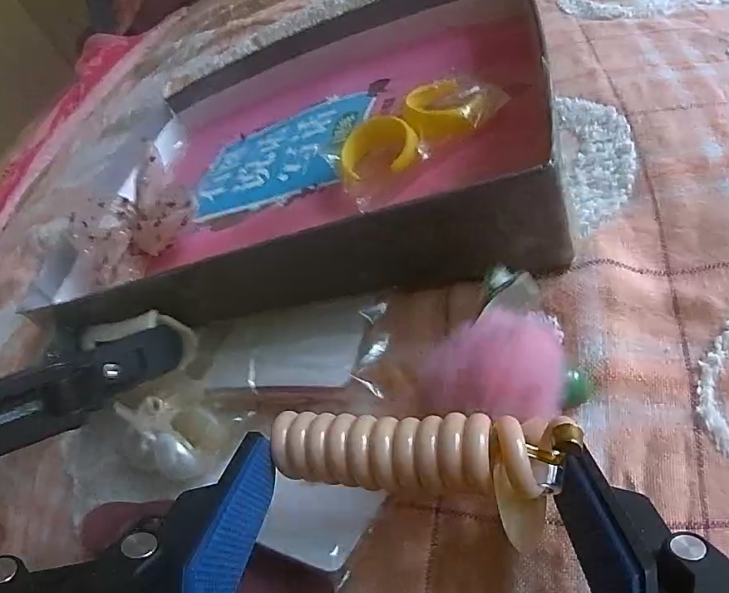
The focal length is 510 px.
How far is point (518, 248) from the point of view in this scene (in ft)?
0.499

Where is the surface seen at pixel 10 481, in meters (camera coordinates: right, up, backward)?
(-0.218, -0.107, -0.240)

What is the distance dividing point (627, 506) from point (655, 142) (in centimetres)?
15.0

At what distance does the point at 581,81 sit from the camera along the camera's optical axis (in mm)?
211

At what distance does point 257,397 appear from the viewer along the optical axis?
0.176 m

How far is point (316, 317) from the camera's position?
0.184m

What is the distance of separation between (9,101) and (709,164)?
2.958 m

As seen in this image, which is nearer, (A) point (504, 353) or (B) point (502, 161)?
(A) point (504, 353)

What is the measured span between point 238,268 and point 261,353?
1.23 inches

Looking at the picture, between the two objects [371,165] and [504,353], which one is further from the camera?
[371,165]

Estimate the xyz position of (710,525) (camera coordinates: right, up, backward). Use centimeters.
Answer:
(8.2, -5.5, -9.3)

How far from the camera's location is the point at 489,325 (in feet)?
0.420

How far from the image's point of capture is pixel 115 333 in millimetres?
211

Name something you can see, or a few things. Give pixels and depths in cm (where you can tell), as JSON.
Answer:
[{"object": "peach spiral hair tie", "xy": [392, 448]}, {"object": "box", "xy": [500, 234], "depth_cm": 14.9}, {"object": "white card", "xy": [317, 518], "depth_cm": 14.0}, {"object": "pink pompom", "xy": [491, 365], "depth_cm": 12.1}]

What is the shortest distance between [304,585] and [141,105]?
587 millimetres

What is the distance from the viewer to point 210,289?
19.4 cm

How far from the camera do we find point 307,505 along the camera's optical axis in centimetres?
14.6

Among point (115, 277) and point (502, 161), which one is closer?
point (502, 161)
